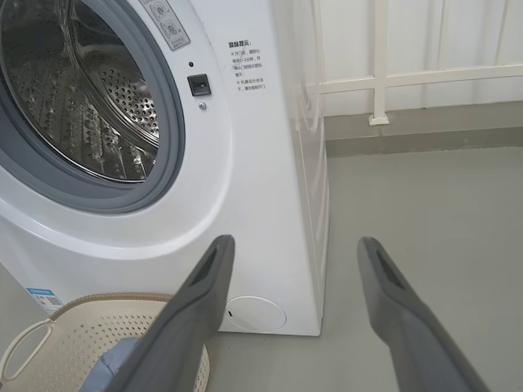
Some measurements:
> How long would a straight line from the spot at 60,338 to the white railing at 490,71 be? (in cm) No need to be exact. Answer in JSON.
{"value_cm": 128}
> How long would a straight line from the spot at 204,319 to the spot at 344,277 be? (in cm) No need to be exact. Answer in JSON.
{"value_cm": 62}
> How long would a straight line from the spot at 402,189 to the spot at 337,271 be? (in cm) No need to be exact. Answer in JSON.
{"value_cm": 36}
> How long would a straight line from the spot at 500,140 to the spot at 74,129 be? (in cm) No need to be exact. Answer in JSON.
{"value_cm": 116}
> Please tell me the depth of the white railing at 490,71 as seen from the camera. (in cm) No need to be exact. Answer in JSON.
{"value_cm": 92}
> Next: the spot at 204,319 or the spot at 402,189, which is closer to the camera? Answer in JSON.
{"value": "spot at 204,319"}
